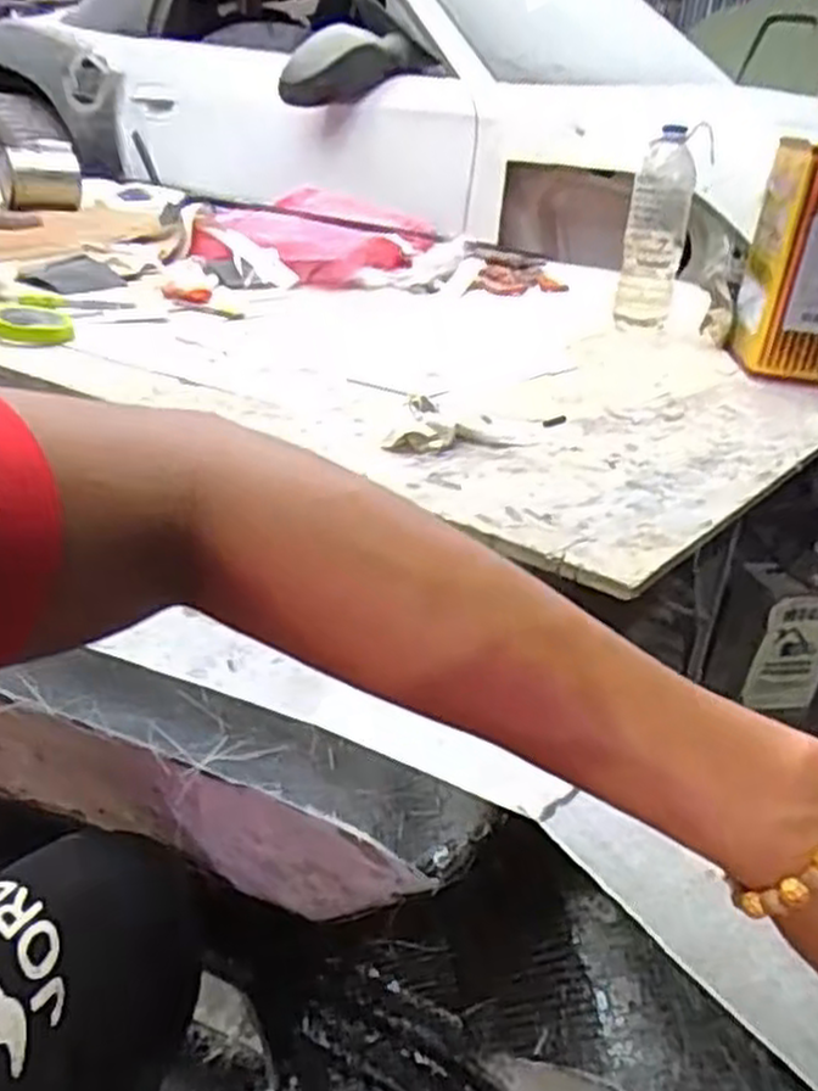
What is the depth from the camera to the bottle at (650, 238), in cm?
124.2
